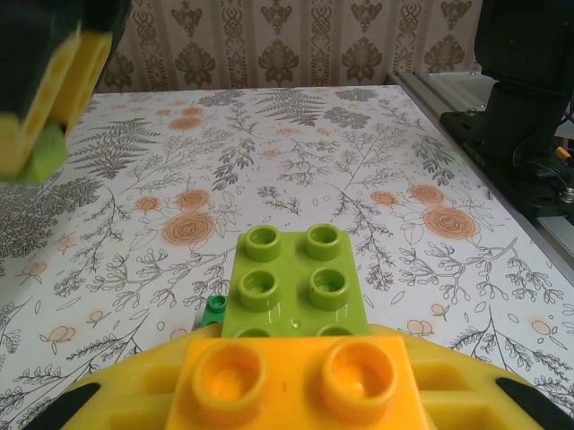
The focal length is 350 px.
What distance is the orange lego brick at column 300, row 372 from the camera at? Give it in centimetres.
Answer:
~5.4 cm
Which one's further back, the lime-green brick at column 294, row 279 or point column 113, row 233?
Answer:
Point column 113, row 233
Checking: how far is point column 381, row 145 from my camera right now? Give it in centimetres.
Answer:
~37.9 cm
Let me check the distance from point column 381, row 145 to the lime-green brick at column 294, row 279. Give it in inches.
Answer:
~12.7 in
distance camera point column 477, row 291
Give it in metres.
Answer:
~0.215 m
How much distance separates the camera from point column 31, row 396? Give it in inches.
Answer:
~6.7 in
